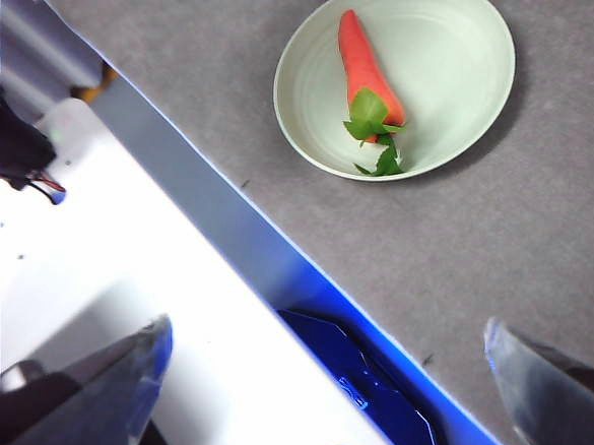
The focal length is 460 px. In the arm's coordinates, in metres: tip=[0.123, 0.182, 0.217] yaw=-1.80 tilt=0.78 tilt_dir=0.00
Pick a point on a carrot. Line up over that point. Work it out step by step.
Carrot: at (364, 73)
Going straight down, the gripper lands at: (394, 386)
Offset right in the image ≈ -0.012 m
Offset up in the image ≈ 0.245 m
Image right, in the arm's axes = (cos(yaw), sin(yaw)) = (cos(-1.80), sin(-1.80)) = (-0.227, -0.974)
Image up, in the arm's axes = (-sin(yaw), cos(yaw)) = (0.974, -0.227)
Move = offset right * image right + offset up * image up = -0.012 * (-0.227, -0.974) + 0.245 * (0.974, -0.227) = (0.241, -0.044) m
Target = tip + move = (0.123, 0.182) + (0.241, -0.044) = (0.364, 0.138) m
Length of the move = sqrt(0.241^2 + (-0.044)^2) = 0.245 m
Lined up before moving (within 0.02 m)? 0.245 >= 0.02, so no
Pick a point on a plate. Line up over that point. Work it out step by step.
Plate: at (443, 51)
Going straight down, the gripper lands at: (394, 386)
Offset right in the image ≈ 0.055 m
Offset up in the image ≈ 0.278 m
Image right, in the arm's axes = (cos(yaw), sin(yaw)) = (cos(-1.80), sin(-1.80)) = (-0.227, -0.974)
Image up, in the arm's axes = (-sin(yaw), cos(yaw)) = (0.974, -0.227)
Move = offset right * image right + offset up * image up = 0.055 * (-0.227, -0.974) + 0.278 * (0.974, -0.227) = (0.258, -0.117) m
Target = tip + move = (0.123, 0.182) + (0.258, -0.117) = (0.381, 0.065) m
Length of the move = sqrt(0.258^2 + (-0.117)^2) = 0.283 m
Lined up before moving (within 0.02 m)? 0.283 >= 0.02, so no
